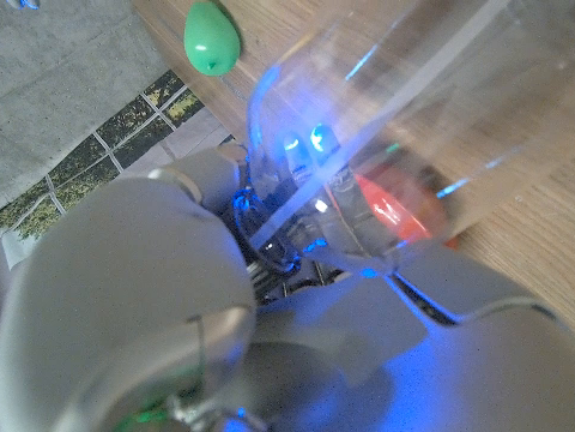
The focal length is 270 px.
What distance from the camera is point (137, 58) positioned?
3.018ft

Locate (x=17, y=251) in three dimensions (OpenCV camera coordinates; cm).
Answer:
(-77.3, 9.4, 78.8)

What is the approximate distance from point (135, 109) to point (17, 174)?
0.42 metres

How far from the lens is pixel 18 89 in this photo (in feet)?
2.61

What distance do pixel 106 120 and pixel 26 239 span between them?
427mm

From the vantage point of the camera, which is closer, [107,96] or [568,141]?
[568,141]

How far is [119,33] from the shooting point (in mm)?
853

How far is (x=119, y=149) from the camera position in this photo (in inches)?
35.44

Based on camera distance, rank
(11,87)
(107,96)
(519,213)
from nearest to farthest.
(519,213) → (11,87) → (107,96)

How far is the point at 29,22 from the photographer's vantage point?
73.1 centimetres

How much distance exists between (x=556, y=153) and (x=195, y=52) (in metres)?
0.36

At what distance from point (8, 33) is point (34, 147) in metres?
0.30

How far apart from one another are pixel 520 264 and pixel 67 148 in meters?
1.23

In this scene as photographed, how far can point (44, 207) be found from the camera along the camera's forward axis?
2.764 feet

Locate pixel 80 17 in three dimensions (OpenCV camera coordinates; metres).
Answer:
(-0.580, -0.512, 0.783)

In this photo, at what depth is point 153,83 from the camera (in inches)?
39.26

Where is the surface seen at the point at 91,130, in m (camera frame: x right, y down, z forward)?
(-0.684, -0.275, 0.964)

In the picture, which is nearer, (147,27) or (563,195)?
(563,195)

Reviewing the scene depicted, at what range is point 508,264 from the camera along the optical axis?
0.22 m

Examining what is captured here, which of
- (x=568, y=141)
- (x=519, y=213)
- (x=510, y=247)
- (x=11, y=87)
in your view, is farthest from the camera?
(x=11, y=87)

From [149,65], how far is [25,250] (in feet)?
2.13

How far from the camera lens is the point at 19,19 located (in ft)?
2.36

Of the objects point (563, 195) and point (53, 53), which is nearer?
point (563, 195)
